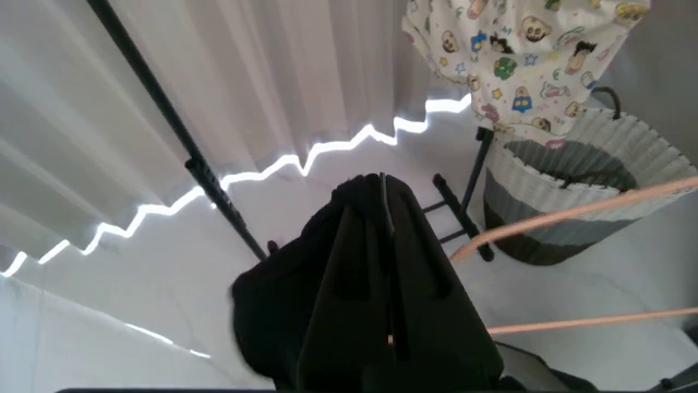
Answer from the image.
The additional distance from the camera to pixel column 207, row 300, beyond pixel column 558, row 233, is 23.2 centimetres.
Along the optical axis, pixel column 653, row 222 is offset behind pixel column 637, row 373 by 24.1 centimetres.
Between pixel column 567, row 362 and pixel column 653, row 222, the distance is 65.8 centimetres.
Pixel column 274, row 69 lies at roughly 119.9 centimetres from the camera.
The camera sees pixel column 528, row 307 at a depth of 120.1 centimetres.
The direct distance between pixel column 558, row 233 and pixel column 528, row 307 works out to 30.5 centimetres.
